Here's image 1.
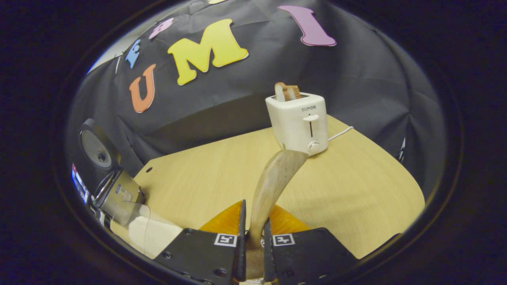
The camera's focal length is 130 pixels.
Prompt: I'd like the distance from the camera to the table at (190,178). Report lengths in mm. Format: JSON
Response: {"value_mm": 403}

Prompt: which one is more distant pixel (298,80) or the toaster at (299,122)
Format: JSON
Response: {"value": "pixel (298,80)"}

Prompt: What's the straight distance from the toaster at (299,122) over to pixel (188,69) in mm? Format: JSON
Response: {"value_mm": 541}

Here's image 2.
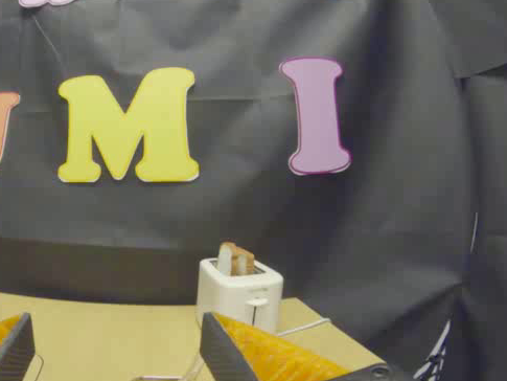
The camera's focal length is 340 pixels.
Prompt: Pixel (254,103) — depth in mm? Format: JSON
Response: {"value_mm": 788}

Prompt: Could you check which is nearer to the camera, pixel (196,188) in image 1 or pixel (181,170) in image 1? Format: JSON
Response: {"value": "pixel (196,188) in image 1"}

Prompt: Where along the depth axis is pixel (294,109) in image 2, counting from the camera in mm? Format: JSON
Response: {"value_mm": 786}

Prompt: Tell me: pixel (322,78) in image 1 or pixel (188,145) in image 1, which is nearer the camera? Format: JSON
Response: {"value": "pixel (322,78) in image 1"}

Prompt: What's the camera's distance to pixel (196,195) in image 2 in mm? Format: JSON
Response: {"value_mm": 772}

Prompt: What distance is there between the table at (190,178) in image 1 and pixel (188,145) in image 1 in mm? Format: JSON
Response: {"value_mm": 343}

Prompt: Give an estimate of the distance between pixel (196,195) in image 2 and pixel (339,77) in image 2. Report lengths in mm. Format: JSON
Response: {"value_mm": 473}

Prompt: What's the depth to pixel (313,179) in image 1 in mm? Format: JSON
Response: {"value_mm": 254}

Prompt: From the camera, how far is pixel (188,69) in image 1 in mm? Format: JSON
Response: {"value_mm": 409}

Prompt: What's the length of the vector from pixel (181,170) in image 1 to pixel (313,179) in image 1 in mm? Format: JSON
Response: {"value_mm": 464}

